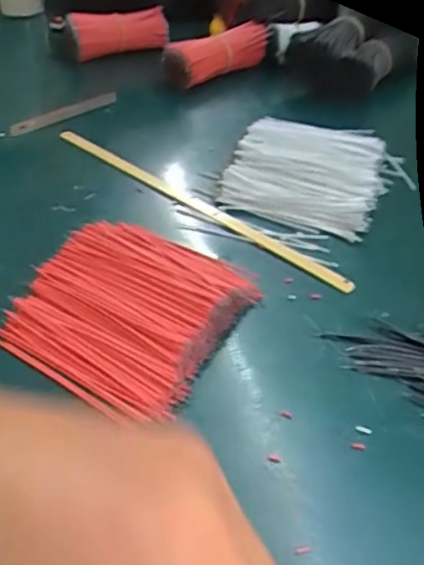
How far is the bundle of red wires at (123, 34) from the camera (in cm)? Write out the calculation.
Edges: (65, 33), (168, 25)
Physical size ≈ 9.6 cm
Size in the image = √((168 − 65)² + (33 − 25)²) = 103 px
Focal length ≈ 560 px
Distance = focal length × physical size / size in the image = 560 × 9.6 / 103 = 52.2 cm
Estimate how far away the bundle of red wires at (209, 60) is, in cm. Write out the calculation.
Edges: (163, 69), (268, 41)
Physical size ≈ 9.1 cm
Size in the image = √((268 − 163)² + (69 − 41)²) = 109 px
Distance = focal length × physical size / size in the image = 560 × 9.1 / 109 = 46.8 cm
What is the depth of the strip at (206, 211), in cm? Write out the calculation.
Edges: (63, 132), (354, 289)
Physical size ≈ 19.8 cm
Size in the image = √((354 − 63)² + (289 − 132)²) = 331 px
Distance = focal length × physical size / size in the image = 560 × 19.8 / 331 = 33.5 cm
